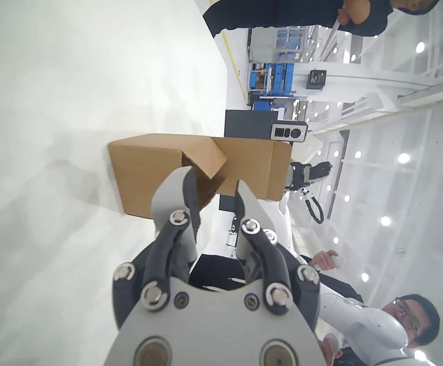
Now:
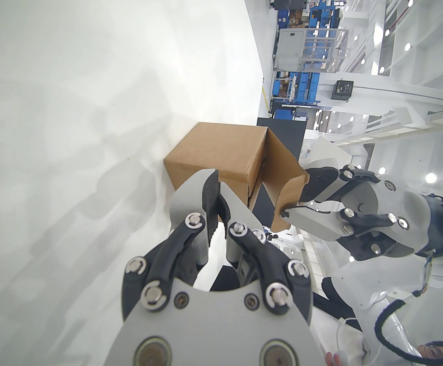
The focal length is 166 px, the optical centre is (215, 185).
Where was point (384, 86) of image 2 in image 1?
[356, 73]
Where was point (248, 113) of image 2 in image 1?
[214, 106]
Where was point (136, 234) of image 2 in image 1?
[89, 215]
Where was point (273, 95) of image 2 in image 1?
[250, 87]
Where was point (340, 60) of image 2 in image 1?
[312, 50]
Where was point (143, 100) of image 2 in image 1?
[82, 93]
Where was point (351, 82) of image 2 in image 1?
[324, 71]
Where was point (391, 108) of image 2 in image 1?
[363, 94]
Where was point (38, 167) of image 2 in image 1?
out of view
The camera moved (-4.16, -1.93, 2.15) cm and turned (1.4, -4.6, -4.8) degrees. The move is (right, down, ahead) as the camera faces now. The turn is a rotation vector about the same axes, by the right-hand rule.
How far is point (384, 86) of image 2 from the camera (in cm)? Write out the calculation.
In image 1: (356, 73)
Lens distortion: too large to triangulate
Depth by eye ~ 585.3 cm
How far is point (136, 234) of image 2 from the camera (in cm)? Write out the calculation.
In image 1: (89, 215)
Lens distortion: too large to triangulate
Depth by eye ~ 14.0 cm
